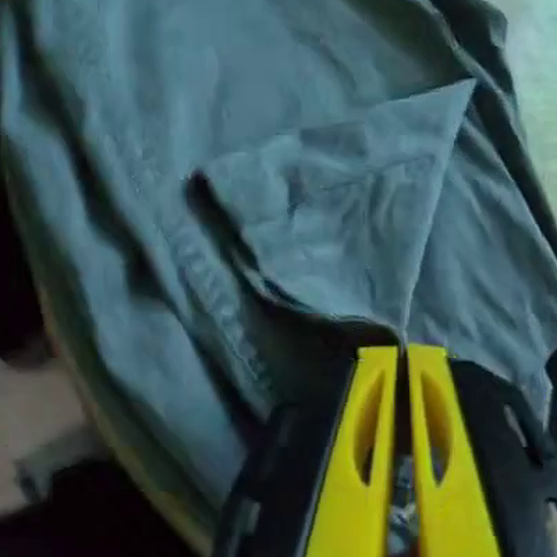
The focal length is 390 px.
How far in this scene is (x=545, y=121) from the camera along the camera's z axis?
0.357 m

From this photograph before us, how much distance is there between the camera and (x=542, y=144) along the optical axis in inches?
13.57

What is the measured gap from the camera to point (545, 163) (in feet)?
1.107

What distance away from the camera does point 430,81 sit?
0.865 feet

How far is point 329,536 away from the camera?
2.37 inches

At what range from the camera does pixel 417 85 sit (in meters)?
0.262

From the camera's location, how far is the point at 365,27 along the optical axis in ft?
0.838

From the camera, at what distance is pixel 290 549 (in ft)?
0.194

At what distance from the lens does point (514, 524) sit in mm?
50
